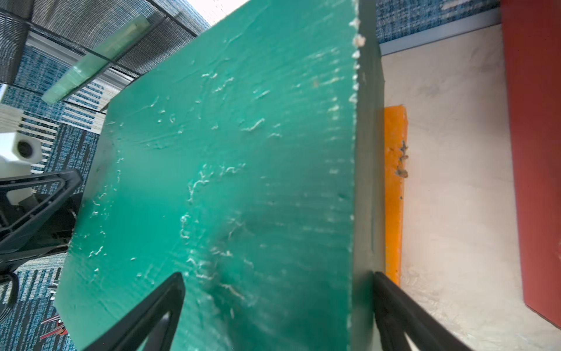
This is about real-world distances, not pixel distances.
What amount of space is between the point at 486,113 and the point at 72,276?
1.673 ft

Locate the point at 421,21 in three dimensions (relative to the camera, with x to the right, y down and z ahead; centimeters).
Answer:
(22.0, -21.7, 29.9)

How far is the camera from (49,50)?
0.481 metres

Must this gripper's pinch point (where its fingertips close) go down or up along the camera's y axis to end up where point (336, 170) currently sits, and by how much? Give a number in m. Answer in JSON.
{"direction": "up", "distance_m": 0.052}

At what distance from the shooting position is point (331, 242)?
7.2cm

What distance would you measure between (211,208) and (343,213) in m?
0.074

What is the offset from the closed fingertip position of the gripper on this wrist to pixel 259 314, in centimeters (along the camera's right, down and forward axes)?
(-0.8, 0.5, -1.2)

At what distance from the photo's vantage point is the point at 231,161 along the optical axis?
0.358ft

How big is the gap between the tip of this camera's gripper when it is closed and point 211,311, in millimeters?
36

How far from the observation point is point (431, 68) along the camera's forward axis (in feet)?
0.896

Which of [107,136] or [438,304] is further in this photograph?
[107,136]

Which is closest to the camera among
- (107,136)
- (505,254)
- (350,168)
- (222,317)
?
(350,168)

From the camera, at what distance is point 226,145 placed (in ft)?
0.375

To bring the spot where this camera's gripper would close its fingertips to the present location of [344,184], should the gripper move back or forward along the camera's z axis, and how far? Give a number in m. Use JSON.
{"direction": "back", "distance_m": 0.022}

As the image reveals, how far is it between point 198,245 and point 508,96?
1.133 feet

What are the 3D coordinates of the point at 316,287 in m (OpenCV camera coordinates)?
(0.014, 0.038, 0.072)

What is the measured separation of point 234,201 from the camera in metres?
0.103

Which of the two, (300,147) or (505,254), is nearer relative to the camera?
(300,147)

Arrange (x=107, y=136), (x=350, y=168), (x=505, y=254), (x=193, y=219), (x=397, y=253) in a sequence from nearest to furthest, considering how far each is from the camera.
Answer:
1. (x=350, y=168)
2. (x=193, y=219)
3. (x=397, y=253)
4. (x=505, y=254)
5. (x=107, y=136)

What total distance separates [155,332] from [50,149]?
2.319 ft

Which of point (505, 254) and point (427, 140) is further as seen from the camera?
point (427, 140)

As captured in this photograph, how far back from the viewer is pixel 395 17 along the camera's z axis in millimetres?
302

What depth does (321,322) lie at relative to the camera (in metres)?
0.069

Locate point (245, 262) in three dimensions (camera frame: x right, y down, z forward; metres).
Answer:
(-0.015, 0.039, 0.092)

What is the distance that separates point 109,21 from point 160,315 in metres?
0.568

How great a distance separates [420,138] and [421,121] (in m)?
0.023

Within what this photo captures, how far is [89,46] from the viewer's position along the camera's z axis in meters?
0.487
